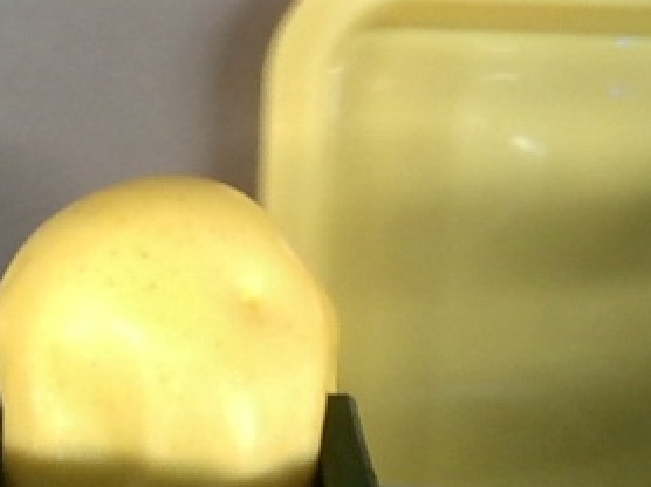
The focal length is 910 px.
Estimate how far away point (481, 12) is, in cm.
25.8
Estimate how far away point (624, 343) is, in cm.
28.7
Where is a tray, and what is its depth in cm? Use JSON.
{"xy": [624, 209], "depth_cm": 27.9}
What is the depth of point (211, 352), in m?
0.13
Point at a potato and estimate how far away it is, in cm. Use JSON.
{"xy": [160, 326], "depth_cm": 13.2}
